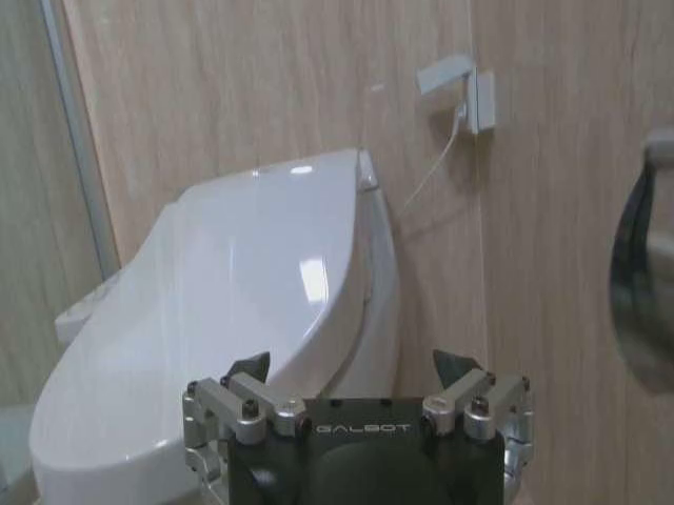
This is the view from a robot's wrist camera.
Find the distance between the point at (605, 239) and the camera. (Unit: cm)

Along the camera's viewing axis, the point at (605, 239) is 40.7 cm out.

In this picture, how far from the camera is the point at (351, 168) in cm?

In camera coordinates, the point at (351, 168) has a depth of 61.9 cm.

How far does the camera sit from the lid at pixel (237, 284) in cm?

The camera depth at the lid at pixel (237, 284) is 44.7 cm.

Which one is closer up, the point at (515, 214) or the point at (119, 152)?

Weighing the point at (515, 214) against the point at (119, 152) for camera distance, the nearer is the point at (515, 214).

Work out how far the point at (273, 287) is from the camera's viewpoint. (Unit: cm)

From the viewpoint of this photo, the point at (273, 287) is 42.4 cm away.

